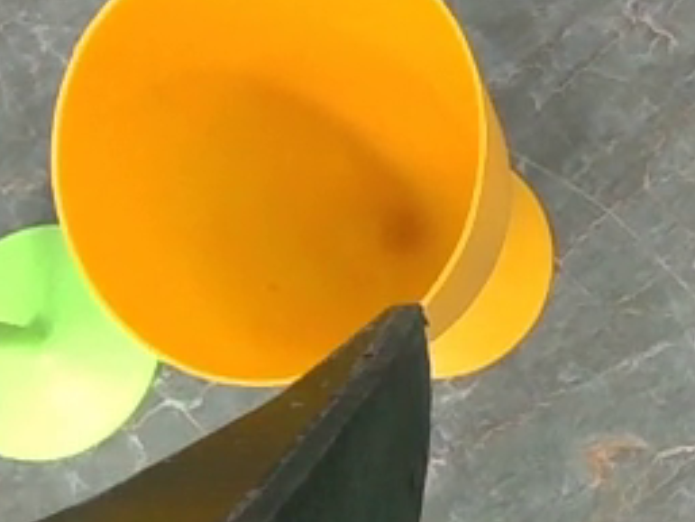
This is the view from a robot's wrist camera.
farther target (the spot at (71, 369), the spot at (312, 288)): the spot at (71, 369)
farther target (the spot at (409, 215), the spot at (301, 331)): the spot at (409, 215)
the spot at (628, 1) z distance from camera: 37 cm
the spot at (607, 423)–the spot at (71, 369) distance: 17 cm
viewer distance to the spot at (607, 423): 36 cm
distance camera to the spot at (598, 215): 37 cm
